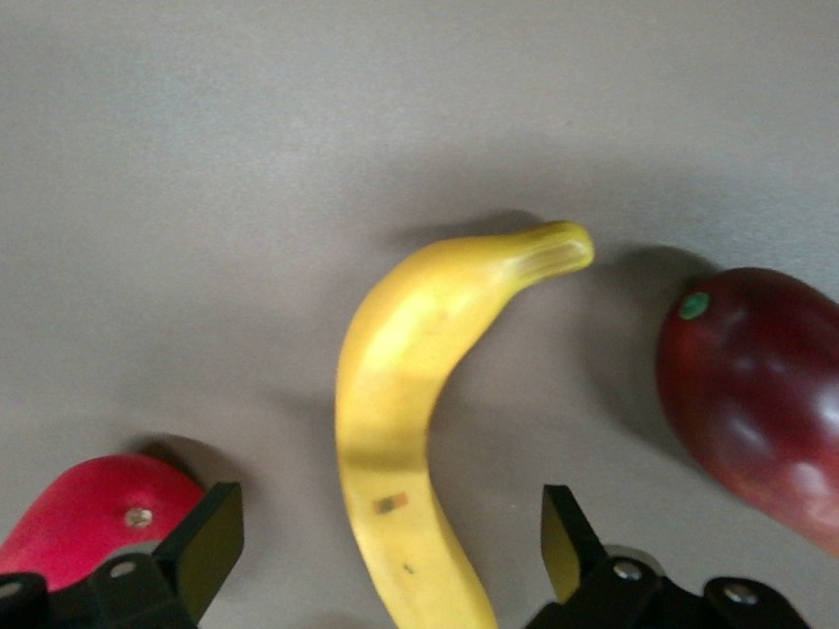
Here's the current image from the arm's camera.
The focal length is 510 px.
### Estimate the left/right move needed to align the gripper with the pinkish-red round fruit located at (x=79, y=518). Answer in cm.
Left: 10.4 centimeters.

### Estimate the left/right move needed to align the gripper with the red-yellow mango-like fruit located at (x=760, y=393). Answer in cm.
Right: 10.3 centimeters.

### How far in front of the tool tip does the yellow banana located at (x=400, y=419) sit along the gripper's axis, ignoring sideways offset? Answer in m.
Approximately 0.006 meters.

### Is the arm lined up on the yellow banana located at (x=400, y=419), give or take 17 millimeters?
No.

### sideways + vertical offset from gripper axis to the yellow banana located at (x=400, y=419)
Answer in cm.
Right: 0.3 centimeters, up: 2.9 centimeters.

